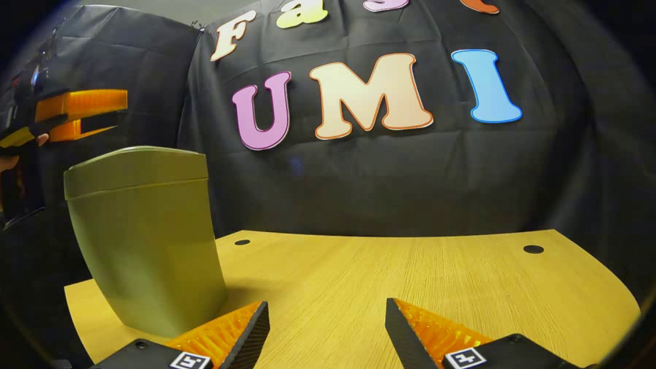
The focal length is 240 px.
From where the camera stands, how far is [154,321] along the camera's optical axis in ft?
0.661

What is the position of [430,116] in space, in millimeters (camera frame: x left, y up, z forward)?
(-303, 234, 615)

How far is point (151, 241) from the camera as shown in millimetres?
211

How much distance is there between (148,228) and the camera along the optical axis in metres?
0.212

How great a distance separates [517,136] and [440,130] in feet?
0.848

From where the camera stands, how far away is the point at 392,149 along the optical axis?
0.674 metres

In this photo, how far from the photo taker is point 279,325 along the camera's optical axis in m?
0.291

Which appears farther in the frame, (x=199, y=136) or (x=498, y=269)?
(x=199, y=136)

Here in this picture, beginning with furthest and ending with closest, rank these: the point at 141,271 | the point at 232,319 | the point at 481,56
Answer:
the point at 481,56
the point at 141,271
the point at 232,319

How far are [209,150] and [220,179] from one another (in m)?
0.173

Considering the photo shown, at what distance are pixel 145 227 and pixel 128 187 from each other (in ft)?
0.192

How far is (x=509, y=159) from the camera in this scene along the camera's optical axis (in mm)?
522

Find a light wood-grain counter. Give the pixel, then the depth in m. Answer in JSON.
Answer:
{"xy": [415, 274], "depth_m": 0.429}

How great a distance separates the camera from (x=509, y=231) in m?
0.540

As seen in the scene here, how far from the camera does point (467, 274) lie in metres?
0.378

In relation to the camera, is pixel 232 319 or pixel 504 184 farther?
pixel 504 184

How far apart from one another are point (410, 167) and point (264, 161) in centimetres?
53.1

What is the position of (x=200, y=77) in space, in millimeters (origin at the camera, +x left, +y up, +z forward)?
(677, 665, 984)
